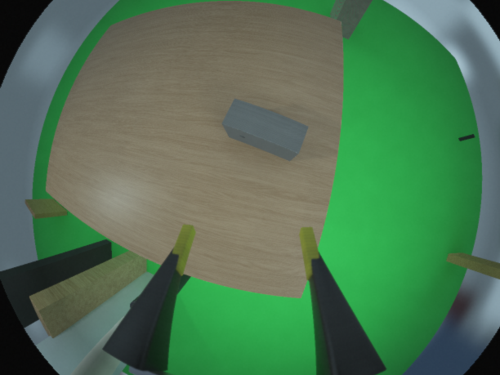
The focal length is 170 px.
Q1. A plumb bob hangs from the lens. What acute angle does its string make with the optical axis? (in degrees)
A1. 3

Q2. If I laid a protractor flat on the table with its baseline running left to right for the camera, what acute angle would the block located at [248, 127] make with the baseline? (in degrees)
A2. 22

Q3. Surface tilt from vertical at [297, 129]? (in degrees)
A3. 90

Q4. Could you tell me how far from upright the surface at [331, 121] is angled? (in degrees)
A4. 90

